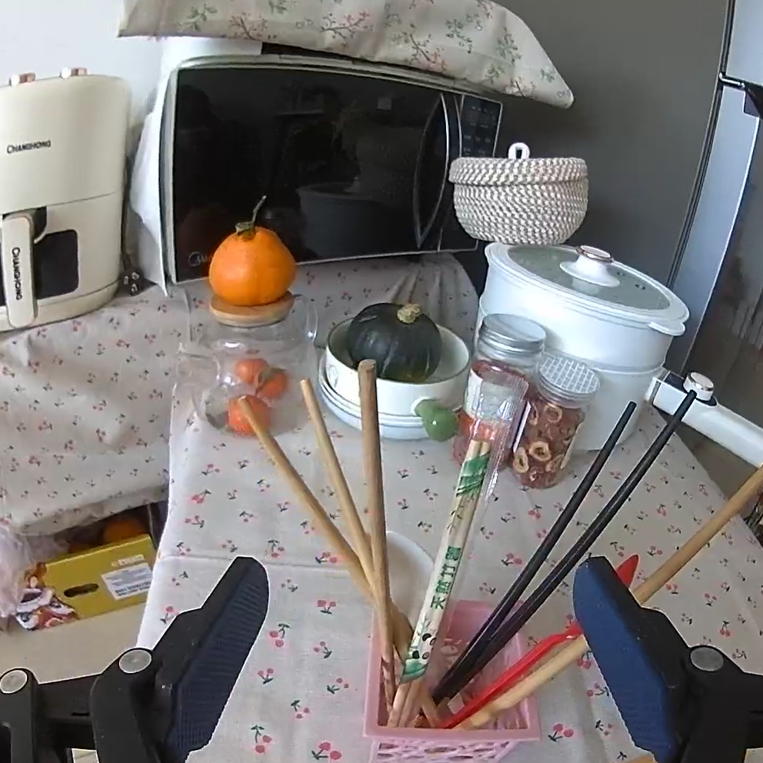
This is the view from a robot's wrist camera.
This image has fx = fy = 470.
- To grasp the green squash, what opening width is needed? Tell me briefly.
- Around 3.8in, I'd say.
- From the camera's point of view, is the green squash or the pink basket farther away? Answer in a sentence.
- The green squash is more distant.
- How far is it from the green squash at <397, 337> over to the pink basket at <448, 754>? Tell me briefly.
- Around 14.5in, point to point.
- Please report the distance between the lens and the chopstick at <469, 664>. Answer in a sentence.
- The depth is 8.7in.
